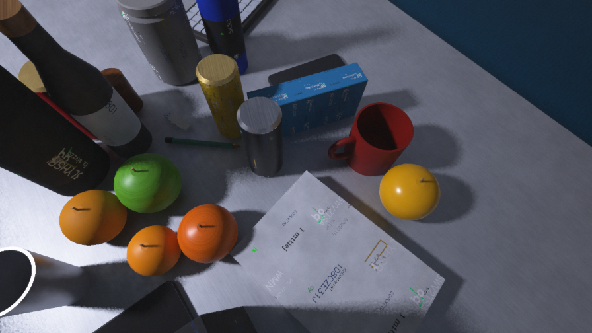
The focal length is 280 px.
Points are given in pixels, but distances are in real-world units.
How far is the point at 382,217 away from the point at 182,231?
0.906ft

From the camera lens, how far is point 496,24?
5.001 feet

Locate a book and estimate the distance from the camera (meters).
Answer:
(336, 265), 0.352 meters

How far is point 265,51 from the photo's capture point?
0.55 meters

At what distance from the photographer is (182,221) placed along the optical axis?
344 mm

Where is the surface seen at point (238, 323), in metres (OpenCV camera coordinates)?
(-0.056, 0.153, 0.271)

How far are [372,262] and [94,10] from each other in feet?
2.36

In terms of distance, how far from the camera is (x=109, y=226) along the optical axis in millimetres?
348

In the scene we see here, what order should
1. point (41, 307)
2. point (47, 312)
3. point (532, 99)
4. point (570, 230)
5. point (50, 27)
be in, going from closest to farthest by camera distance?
1. point (41, 307)
2. point (47, 312)
3. point (570, 230)
4. point (50, 27)
5. point (532, 99)

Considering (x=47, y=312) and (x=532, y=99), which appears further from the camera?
(x=532, y=99)

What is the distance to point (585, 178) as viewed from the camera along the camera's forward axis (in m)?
0.45

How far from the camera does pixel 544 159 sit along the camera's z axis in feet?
1.53

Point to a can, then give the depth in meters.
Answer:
(261, 135), 0.319 meters

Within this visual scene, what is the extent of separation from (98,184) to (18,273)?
142 mm

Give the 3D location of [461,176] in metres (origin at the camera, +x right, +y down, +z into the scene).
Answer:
(0.265, 0.016, 0.446)

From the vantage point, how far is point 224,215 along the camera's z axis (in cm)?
34.9

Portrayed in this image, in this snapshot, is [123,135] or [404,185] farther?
[123,135]

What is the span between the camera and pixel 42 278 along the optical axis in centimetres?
28.2

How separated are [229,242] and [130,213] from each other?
17.1cm

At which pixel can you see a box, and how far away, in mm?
(316, 98), 402 mm
